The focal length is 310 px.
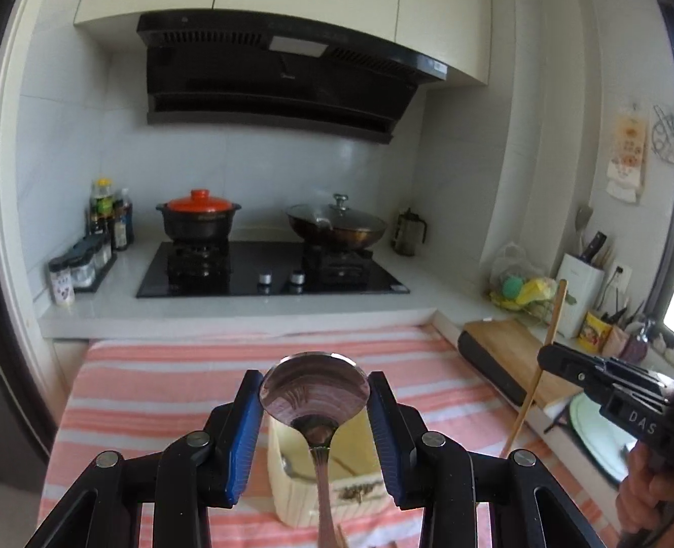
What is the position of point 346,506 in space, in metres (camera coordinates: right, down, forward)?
(0.017, 0.276, 0.300)

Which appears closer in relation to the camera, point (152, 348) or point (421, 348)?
point (152, 348)

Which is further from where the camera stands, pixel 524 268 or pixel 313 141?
pixel 313 141

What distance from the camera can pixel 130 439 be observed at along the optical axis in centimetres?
35.3

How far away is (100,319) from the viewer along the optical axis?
20.86 inches

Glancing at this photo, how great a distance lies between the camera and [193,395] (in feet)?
1.565

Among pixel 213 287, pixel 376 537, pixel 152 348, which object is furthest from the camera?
pixel 213 287

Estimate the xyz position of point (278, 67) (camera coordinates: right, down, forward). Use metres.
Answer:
(-0.166, -0.643, 0.807)

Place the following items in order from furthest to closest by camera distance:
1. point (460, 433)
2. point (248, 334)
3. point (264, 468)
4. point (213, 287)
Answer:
point (213, 287), point (248, 334), point (460, 433), point (264, 468)

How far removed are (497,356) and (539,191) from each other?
25.75 inches

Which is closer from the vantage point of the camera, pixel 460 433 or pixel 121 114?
pixel 460 433

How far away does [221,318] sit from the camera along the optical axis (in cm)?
63.2

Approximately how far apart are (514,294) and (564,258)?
9.14 inches

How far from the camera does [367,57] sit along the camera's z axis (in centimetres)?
76.0

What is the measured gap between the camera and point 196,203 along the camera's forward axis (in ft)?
2.562

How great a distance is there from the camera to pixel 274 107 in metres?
0.940

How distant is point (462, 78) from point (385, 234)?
747 mm

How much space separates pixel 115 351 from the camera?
20.45 inches

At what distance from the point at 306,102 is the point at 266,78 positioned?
0.526ft

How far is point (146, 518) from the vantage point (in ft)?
0.781

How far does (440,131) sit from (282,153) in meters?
0.635

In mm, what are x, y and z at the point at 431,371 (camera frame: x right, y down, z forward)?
(219, 218, 667)

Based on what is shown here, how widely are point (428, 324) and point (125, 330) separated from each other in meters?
0.781
